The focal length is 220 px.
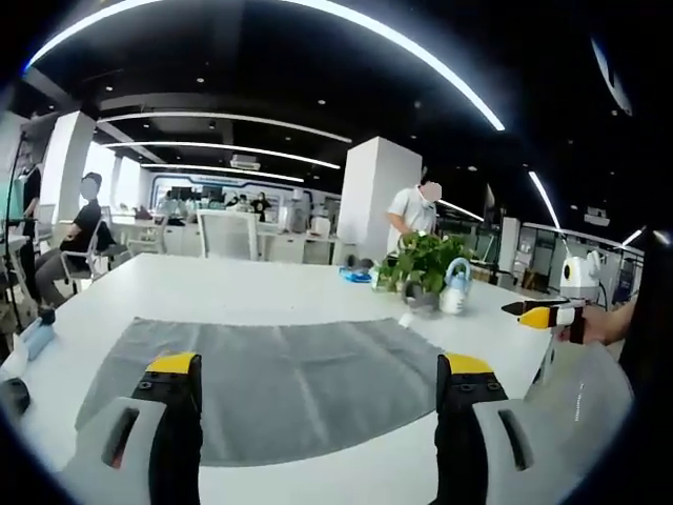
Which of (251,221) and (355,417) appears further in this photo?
(251,221)

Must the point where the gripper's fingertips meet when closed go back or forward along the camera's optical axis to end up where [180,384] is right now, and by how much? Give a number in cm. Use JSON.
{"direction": "back", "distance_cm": 5.7}

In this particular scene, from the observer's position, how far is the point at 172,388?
2.47 inches

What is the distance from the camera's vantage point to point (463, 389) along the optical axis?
0.067 meters

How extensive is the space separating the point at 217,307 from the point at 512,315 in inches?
46.18

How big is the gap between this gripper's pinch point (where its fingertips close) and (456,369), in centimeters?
7.7

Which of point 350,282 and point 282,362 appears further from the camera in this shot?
point 350,282

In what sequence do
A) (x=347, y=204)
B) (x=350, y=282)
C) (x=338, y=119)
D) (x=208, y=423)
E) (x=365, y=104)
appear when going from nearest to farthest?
(x=208, y=423), (x=350, y=282), (x=365, y=104), (x=338, y=119), (x=347, y=204)

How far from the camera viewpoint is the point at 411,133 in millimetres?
3053

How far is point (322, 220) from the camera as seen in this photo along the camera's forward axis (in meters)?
3.775

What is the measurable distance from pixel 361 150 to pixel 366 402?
420.4cm

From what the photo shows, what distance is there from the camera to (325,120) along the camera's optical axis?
3.272 meters

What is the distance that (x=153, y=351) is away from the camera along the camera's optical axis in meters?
0.280

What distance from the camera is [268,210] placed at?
20.869 ft

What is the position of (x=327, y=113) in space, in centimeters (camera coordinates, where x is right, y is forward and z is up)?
(0.1, 301.5, 225.8)

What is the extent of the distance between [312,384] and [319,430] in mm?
97

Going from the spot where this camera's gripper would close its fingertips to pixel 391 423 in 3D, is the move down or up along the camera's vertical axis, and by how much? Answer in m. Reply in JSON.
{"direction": "down", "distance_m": 0.184}

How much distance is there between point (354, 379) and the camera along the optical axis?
0.340 meters

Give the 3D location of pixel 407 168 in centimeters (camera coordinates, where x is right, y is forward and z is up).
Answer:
(143.2, 359.6, 155.3)

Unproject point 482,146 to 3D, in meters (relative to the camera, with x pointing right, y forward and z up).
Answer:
(2.531, 2.663, 1.781)

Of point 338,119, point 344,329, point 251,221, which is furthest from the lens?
point 338,119

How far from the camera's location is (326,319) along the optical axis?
23.09 inches

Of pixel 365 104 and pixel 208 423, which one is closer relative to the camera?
pixel 208 423

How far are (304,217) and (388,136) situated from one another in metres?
2.080

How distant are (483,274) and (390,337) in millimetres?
2402

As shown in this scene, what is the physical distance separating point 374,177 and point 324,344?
3.392 metres

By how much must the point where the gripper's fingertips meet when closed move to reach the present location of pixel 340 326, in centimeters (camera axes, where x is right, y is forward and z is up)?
(3.5, 42.4, -13.0)
